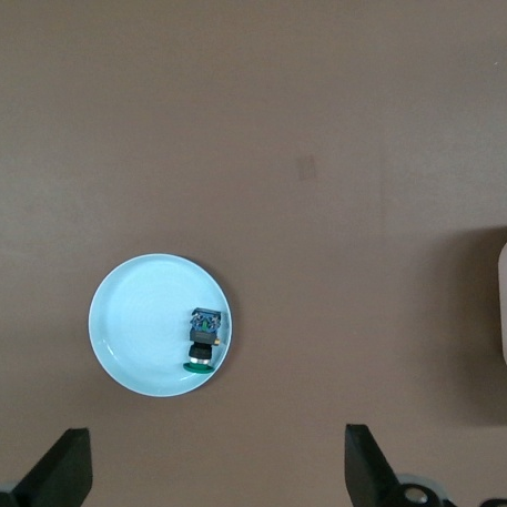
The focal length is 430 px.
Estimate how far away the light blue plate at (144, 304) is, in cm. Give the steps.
Actual size ~ 18.3 cm
Edges: (160, 254), (160, 396)
Size in pixels = 396 - 254 = 142 px
Depth = focal length * actual size / size in pixels = 430 * 18.3 / 142 = 55.4 cm
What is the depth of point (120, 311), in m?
0.563
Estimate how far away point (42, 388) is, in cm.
58.0
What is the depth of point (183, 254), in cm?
55.8
